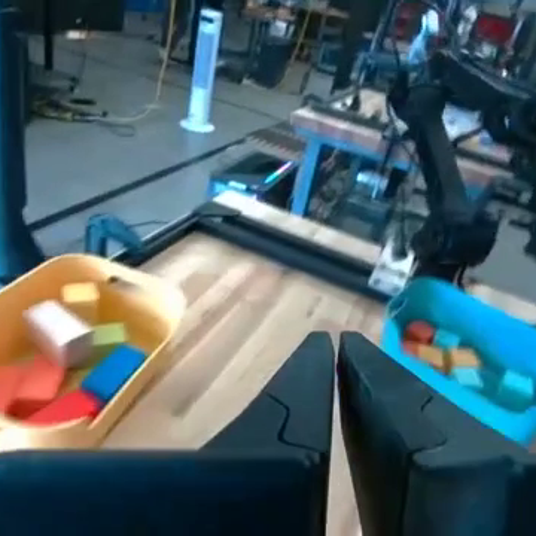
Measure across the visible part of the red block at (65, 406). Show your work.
Actual size ≈ 4.5 cm
Opposite edges: (38, 411), (96, 402)
Size in the image = √((96 - 38)² + (411 - 402)²) = 59 px
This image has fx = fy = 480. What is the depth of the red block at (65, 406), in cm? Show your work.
Distance = focal length × actual size / size in the image = 480 × 4.5 / 59 = 36.6 cm
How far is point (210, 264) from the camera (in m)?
0.693
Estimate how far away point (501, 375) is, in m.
0.599
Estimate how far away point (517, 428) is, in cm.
47.5
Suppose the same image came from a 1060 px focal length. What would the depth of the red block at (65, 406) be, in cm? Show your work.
Distance = focal length × actual size / size in the image = 1060 × 4.5 / 59 = 80.8 cm
